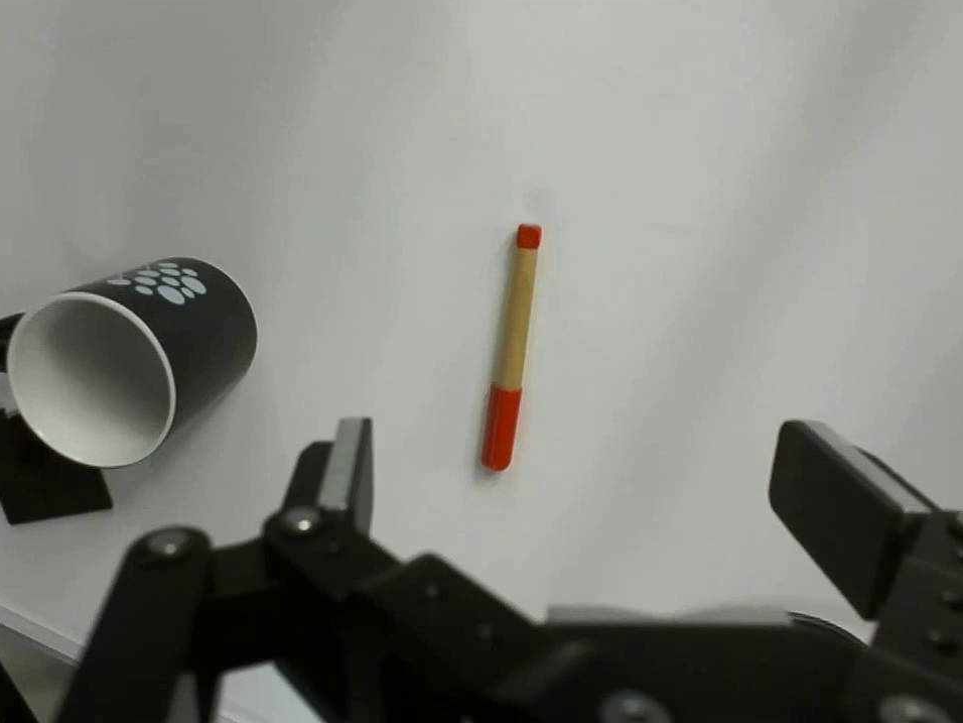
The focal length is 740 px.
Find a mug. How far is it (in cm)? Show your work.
Pixel: (126, 353)
Opposite edges: (18, 412), (251, 310)
Size in pixels = √((251 - 18)² + (412 - 310)²) = 254 px
Real size ≈ 12.5 cm
Depth = focal length × real size / size in pixels = 740 × 12.5 / 254 = 36.4 cm
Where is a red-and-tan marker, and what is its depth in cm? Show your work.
Pixel: (507, 383)
Opposite edges: (495, 470), (528, 224)
Size in pixels = √((528 - 495)² + (470 - 224)²) = 248 px
Real size ≈ 13.8 cm
Depth = focal length × real size / size in pixels = 740 × 13.8 / 248 = 41.2 cm
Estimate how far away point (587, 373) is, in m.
0.405
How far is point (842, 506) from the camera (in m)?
0.135
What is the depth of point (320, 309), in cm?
41.8
